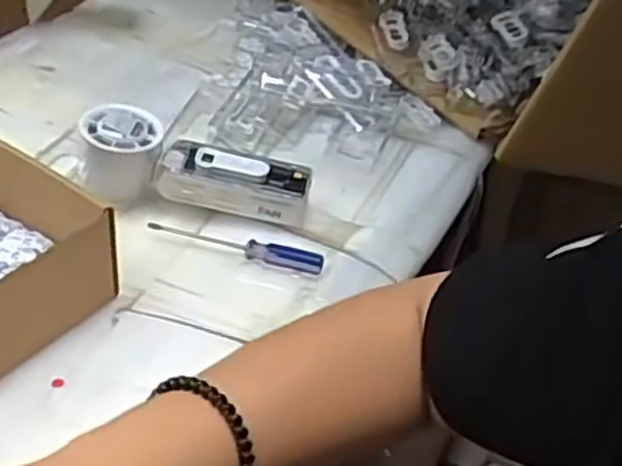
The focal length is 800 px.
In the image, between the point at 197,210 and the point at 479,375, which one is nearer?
the point at 479,375

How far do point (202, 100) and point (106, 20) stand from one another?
18.9 centimetres

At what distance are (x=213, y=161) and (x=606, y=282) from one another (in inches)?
12.33

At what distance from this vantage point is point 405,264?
1.872 ft

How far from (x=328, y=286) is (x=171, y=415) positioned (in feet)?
0.71

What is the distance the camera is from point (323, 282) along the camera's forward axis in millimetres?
536

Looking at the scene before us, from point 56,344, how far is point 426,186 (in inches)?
12.16

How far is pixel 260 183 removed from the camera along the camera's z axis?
56.8cm

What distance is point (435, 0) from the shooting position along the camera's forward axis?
2.619ft

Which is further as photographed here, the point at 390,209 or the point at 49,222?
the point at 390,209

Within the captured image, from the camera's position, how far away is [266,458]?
0.35 m

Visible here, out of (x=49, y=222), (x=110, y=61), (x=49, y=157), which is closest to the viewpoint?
(x=49, y=222)

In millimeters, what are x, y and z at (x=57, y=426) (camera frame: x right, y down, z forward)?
(-135, 103, 426)

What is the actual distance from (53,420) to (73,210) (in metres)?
0.13

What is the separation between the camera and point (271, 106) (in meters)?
0.69

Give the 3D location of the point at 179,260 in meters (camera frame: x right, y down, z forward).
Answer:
(-0.089, 0.019, 0.540)

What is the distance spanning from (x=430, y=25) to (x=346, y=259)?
1.143ft

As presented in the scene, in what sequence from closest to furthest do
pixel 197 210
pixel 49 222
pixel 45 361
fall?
pixel 45 361 → pixel 49 222 → pixel 197 210

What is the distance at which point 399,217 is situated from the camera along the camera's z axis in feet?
1.97

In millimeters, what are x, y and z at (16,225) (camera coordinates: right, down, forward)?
(-193, -5, 524)

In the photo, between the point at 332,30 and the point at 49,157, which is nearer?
the point at 49,157

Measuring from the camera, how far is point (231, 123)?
2.210 feet

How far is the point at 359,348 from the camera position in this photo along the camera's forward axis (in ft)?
1.24
